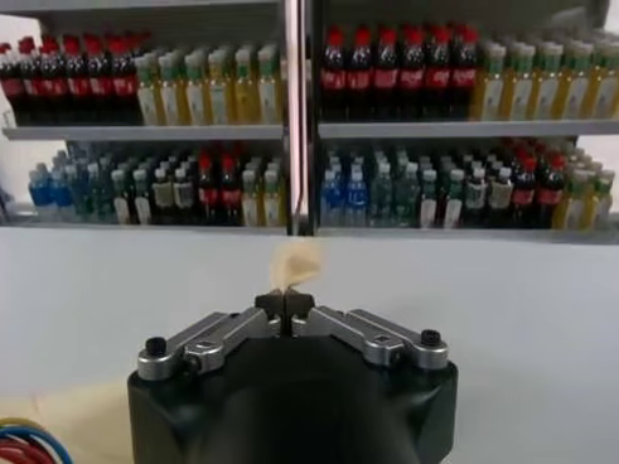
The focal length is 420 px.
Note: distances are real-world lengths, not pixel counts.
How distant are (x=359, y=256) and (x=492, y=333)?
0.14 m

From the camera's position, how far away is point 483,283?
389mm

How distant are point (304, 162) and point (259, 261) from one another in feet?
2.56

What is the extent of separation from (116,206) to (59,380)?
1.20m

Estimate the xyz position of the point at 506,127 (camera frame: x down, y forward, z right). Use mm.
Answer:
(-287, 1172, 542)

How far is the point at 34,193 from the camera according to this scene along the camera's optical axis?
1368 mm

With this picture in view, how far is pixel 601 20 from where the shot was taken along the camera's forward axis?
1363 mm

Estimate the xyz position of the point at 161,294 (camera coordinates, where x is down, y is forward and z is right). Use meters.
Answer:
(0.057, 0.375, -0.134)

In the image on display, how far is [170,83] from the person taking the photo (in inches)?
47.57

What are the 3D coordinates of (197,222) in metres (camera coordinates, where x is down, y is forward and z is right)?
(-0.031, 1.373, -0.372)

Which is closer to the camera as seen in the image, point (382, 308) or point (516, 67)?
point (382, 308)

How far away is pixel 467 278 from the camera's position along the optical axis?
39.5 centimetres

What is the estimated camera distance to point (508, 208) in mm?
1297

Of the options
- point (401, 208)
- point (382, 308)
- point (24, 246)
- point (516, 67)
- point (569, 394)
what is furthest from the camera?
point (401, 208)

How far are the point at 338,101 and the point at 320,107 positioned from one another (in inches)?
2.42

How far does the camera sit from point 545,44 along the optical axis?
3.695ft

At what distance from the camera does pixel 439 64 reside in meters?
1.15

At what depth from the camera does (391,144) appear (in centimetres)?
143.0

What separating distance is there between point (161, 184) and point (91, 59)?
1.334 ft

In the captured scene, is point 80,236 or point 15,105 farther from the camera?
point 15,105

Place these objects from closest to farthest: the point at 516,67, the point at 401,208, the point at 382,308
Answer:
the point at 382,308 → the point at 516,67 → the point at 401,208

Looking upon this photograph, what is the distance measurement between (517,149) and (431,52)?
0.44 metres
